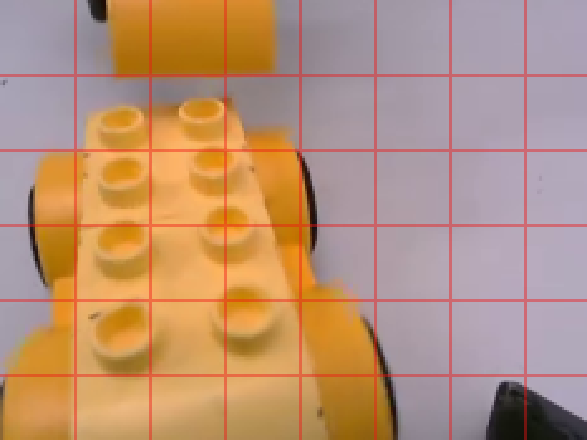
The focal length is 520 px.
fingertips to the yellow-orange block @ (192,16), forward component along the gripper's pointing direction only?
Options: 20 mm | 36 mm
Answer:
36 mm
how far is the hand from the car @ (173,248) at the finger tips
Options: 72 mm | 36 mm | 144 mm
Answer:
36 mm
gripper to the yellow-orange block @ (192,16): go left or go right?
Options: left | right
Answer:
left
